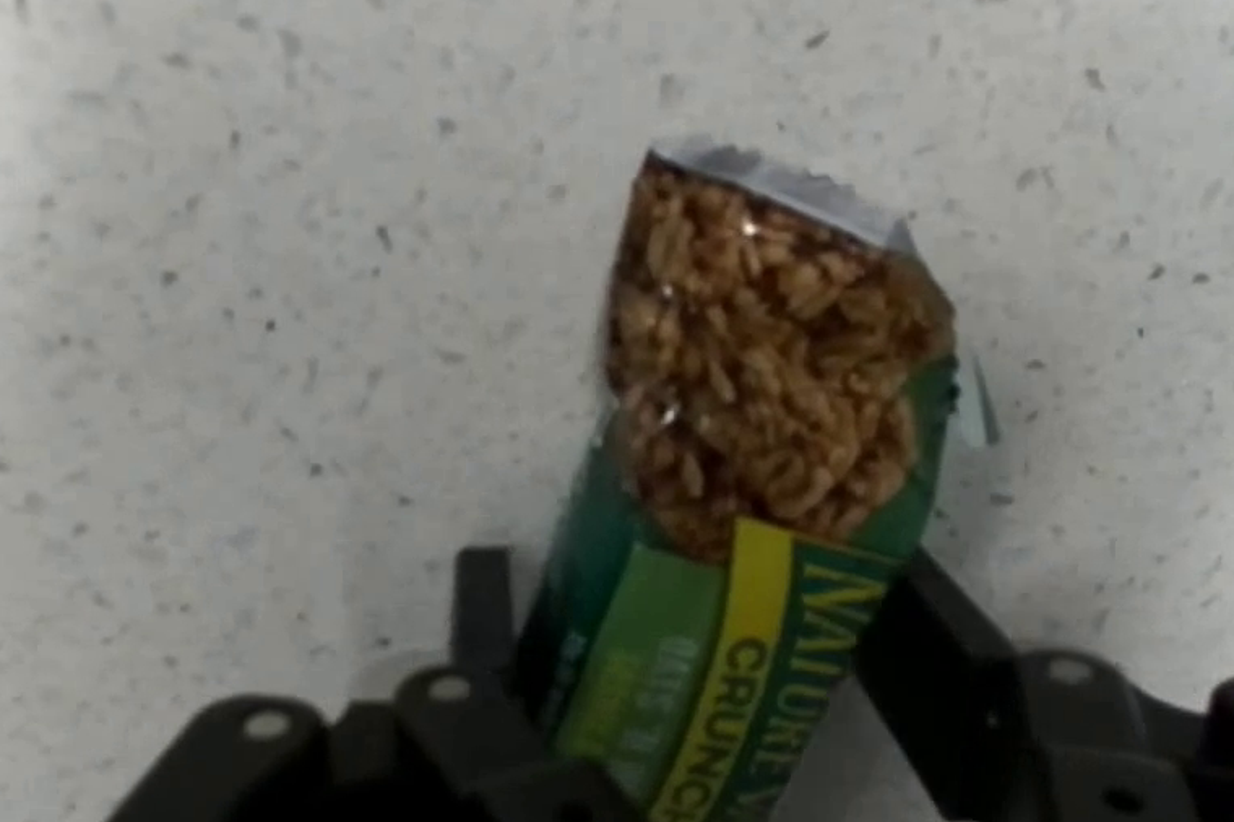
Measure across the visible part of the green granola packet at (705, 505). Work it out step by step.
Actual size ≈ 3.9 cm
Edge pixels: (578, 474), (909, 555)
Apparent size = √((909 - 578)² + (555 - 474)²) = 341 px
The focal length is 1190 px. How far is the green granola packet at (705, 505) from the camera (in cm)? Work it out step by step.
Depth = focal length · actual size / apparent size = 1190 · 3.9 / 341 = 13.6 cm
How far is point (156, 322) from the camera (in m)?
0.147
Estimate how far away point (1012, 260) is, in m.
0.159
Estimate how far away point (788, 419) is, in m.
0.132
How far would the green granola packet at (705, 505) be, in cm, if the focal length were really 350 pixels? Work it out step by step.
Depth = focal length · actual size / apparent size = 350 · 3.9 / 341 = 4.0 cm
